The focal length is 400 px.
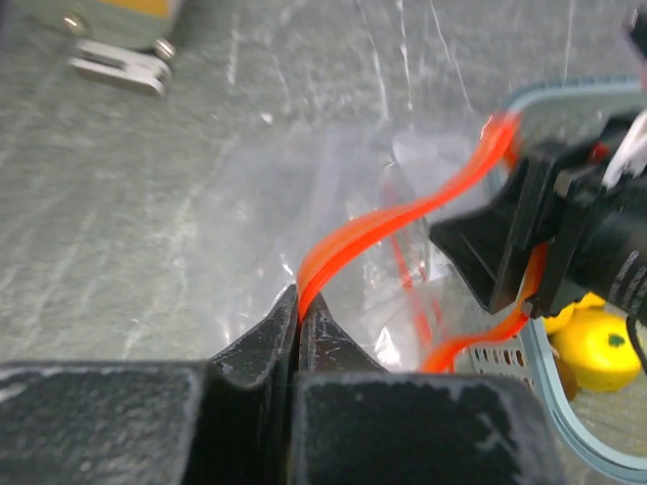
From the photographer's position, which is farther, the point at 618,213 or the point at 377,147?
the point at 377,147

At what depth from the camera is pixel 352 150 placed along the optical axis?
487 mm

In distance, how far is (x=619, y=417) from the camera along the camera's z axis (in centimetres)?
43.4

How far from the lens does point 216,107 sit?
0.49 meters

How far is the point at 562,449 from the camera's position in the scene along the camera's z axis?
1.380 ft

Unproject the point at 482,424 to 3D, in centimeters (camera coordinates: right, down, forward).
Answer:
(1.2, 1.4, 3.1)

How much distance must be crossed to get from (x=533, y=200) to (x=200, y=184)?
1.210ft

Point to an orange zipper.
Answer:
(405, 213)

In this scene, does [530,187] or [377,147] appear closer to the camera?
[530,187]

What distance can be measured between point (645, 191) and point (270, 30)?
0.48m

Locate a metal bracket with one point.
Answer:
[120, 64]

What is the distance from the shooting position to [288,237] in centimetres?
45.4

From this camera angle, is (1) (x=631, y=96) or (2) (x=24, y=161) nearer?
(1) (x=631, y=96)

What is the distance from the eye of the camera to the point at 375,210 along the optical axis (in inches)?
18.49

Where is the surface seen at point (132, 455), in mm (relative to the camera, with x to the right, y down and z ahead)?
(-14, 16, 30)

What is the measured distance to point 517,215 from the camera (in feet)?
0.63

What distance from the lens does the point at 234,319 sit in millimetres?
427

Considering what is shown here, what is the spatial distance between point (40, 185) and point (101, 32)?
18.6 cm

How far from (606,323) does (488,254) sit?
238mm
